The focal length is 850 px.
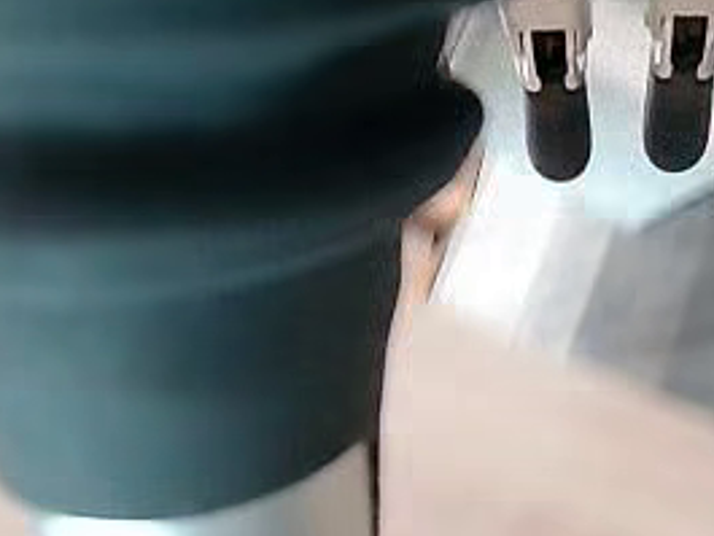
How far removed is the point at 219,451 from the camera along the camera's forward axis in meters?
0.065

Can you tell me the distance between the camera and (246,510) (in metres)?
0.067

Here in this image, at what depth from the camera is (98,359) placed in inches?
2.40

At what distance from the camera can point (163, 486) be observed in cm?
6.6

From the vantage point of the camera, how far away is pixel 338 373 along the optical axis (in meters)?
0.067

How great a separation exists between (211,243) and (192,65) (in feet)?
0.034

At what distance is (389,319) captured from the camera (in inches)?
2.81

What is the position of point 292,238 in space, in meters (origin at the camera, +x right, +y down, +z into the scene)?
(-0.004, -0.002, 0.058)

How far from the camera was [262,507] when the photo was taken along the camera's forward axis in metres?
0.068

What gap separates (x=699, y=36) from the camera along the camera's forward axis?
0.180m

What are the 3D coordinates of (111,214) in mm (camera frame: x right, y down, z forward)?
(-15, -3, 56)

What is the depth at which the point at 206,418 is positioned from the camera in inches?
2.50

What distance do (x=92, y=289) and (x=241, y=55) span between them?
0.017 metres

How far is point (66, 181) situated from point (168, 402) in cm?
1.6

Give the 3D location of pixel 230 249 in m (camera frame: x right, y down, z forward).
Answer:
(-0.008, -0.001, 0.057)
